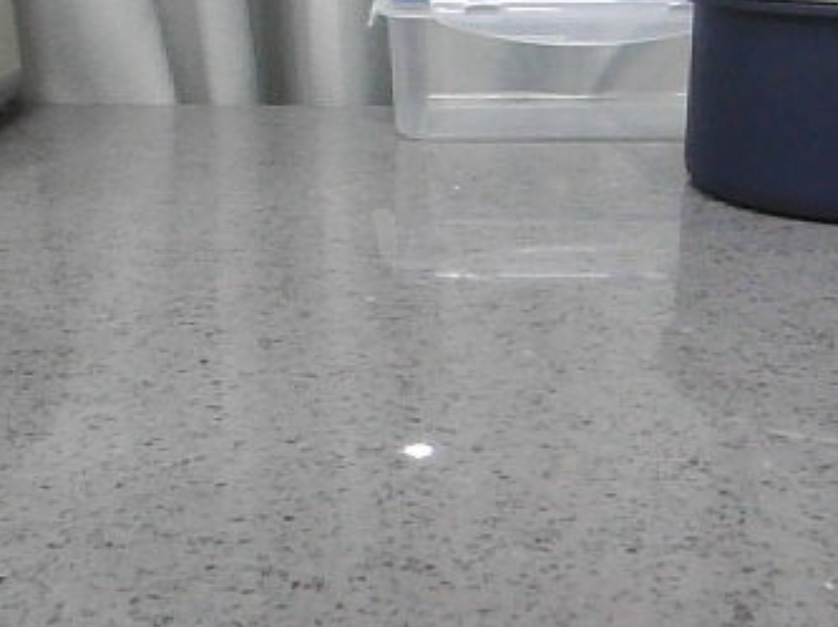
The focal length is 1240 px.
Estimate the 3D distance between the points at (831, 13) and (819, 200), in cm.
7.1
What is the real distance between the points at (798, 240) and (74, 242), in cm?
47.4
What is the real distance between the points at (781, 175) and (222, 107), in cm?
39.6
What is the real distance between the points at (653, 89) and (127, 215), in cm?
33.5
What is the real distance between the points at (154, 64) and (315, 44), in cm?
9.8
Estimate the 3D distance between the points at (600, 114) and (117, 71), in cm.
29.8
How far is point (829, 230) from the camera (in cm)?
49.6
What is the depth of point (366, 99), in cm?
78.1
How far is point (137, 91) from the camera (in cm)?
74.6
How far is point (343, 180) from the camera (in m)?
0.790
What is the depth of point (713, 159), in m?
0.528
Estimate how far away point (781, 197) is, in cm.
50.3
